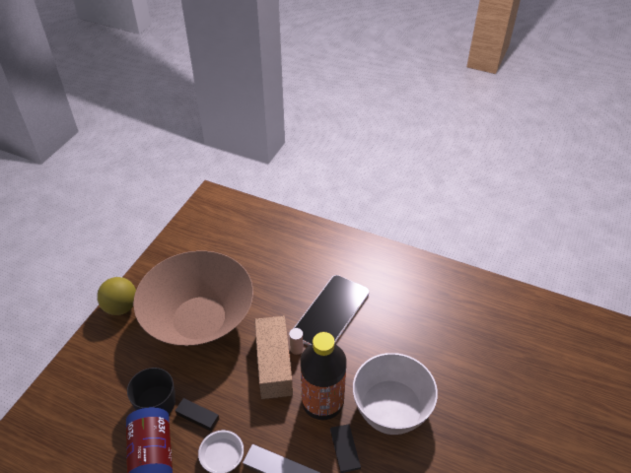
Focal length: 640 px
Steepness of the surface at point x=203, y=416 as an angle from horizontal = 1°
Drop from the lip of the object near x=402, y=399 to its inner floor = 5 centimeters
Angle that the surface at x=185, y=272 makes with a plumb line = 40°
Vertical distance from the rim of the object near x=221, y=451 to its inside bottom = 1 centimeter
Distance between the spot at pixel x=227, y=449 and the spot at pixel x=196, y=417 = 7 centimeters
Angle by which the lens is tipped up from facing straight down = 43°
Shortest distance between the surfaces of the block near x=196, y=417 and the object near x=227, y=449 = 1 centimeter
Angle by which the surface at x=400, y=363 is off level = 76°
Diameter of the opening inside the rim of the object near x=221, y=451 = 6 centimeters
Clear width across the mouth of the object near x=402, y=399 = 12 centimeters
